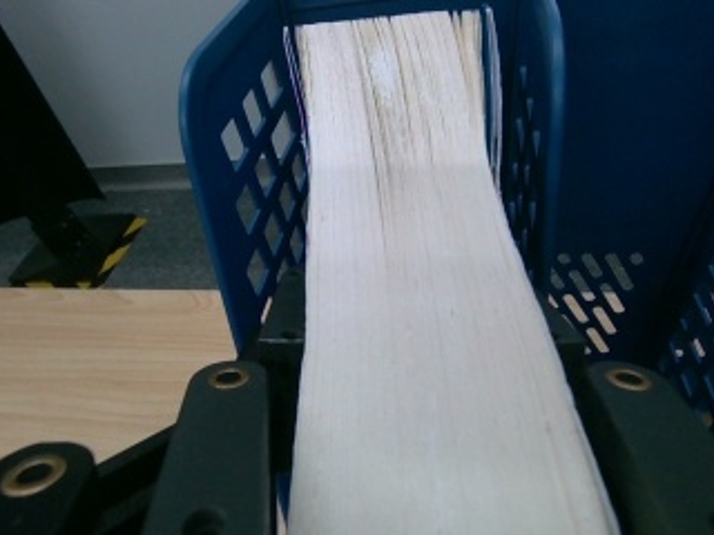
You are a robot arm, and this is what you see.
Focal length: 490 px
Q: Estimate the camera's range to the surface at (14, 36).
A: Roughly 132.0 cm from the viewpoint.
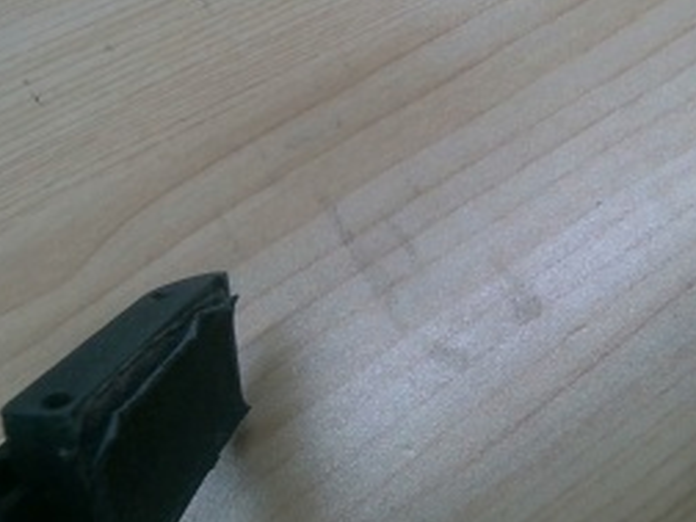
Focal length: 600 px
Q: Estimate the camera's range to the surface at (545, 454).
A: Roughly 9.6 cm from the viewpoint.
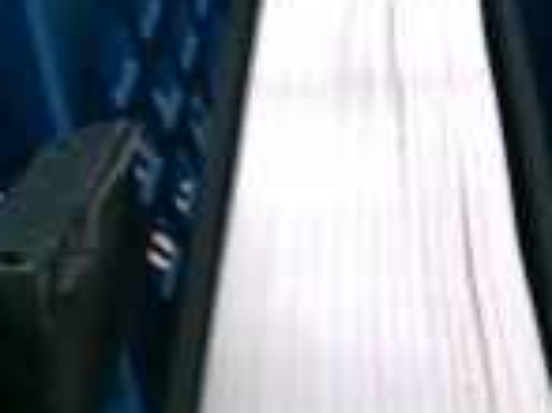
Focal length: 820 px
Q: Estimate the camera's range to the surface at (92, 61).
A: Roughly 11.5 cm from the viewpoint.
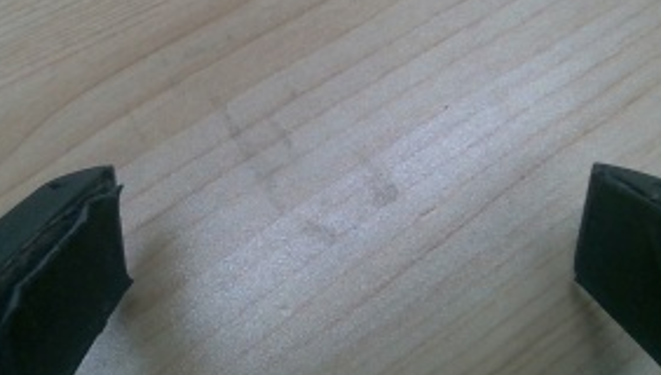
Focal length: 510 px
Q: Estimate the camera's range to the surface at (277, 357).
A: Roughly 10.1 cm from the viewpoint.
